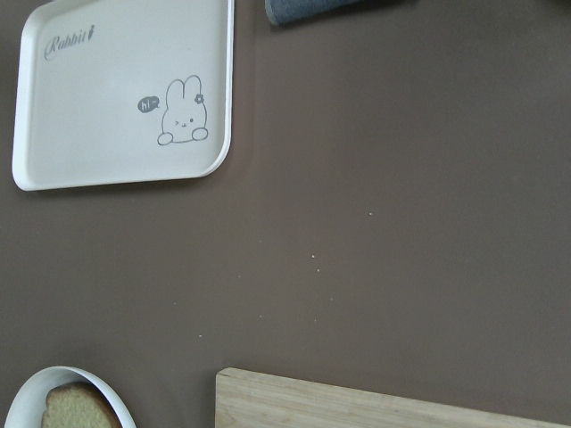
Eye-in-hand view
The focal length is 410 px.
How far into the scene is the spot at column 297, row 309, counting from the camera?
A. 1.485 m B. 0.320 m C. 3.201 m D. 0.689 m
B
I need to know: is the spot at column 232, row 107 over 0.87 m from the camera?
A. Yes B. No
B
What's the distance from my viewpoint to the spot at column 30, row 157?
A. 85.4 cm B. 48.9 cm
B
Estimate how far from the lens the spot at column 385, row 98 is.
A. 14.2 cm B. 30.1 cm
B
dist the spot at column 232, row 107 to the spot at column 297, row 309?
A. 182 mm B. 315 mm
A
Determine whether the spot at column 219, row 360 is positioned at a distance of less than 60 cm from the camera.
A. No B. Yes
B
